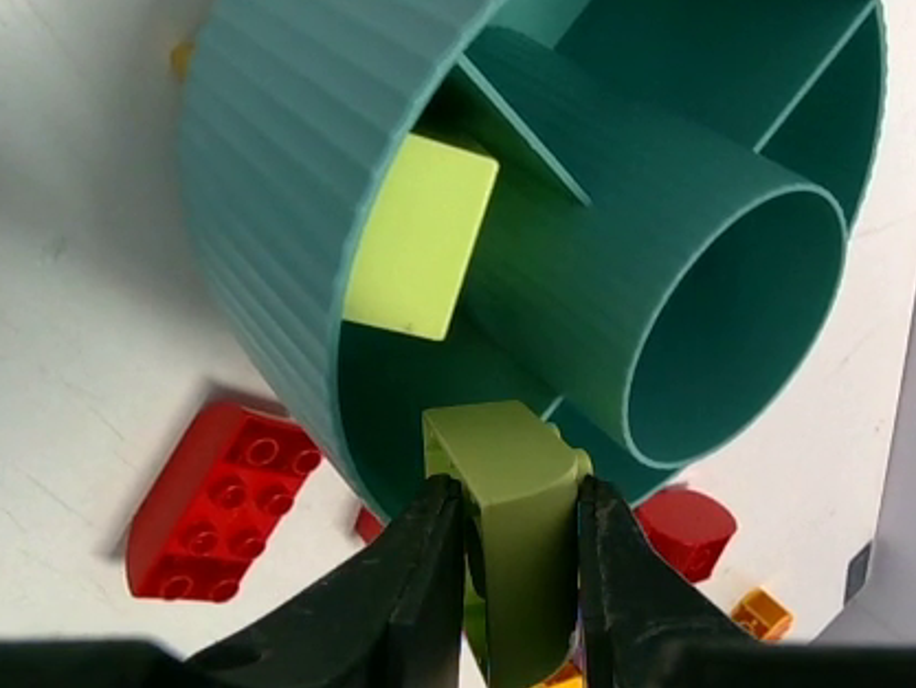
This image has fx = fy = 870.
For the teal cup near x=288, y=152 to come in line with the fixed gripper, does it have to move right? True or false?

True.

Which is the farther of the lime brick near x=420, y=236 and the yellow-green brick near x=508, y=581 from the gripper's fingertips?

lime brick

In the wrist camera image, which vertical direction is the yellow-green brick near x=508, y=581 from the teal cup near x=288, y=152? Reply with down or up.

down

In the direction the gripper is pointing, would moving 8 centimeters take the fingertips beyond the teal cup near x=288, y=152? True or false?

True.

